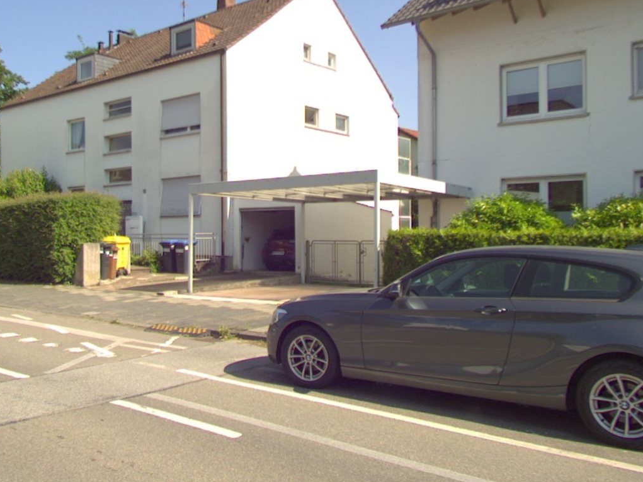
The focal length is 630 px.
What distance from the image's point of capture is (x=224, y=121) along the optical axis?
2124 centimetres

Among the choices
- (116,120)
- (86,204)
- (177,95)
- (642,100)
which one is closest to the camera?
(642,100)

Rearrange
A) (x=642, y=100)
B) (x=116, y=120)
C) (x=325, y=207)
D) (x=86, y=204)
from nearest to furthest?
(x=642, y=100) < (x=86, y=204) < (x=325, y=207) < (x=116, y=120)

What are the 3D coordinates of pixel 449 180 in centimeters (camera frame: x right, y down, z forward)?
(294, -139, 1542)

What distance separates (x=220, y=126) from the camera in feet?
70.2

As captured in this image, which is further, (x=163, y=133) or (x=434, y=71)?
(x=163, y=133)

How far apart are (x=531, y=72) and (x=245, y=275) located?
8714mm

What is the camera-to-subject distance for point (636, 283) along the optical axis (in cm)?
503

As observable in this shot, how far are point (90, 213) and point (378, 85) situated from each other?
1732 cm

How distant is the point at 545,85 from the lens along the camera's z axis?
625 inches

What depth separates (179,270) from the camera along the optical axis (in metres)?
18.3

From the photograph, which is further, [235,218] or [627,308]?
[235,218]

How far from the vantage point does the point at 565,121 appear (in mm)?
15514

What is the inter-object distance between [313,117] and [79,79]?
10.3 m

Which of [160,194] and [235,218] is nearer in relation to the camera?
[235,218]

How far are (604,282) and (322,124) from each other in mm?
21831

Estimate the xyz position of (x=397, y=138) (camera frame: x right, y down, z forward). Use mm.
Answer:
(3655, -5020, 32142)

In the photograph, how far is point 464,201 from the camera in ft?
55.3

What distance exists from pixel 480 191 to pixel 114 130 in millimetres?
16865

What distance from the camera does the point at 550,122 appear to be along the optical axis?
15689 millimetres

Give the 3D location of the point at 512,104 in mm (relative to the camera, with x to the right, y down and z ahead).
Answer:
(4617, -3299, 16296)

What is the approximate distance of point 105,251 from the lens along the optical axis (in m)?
17.1

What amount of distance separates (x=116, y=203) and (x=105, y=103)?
8.19 meters
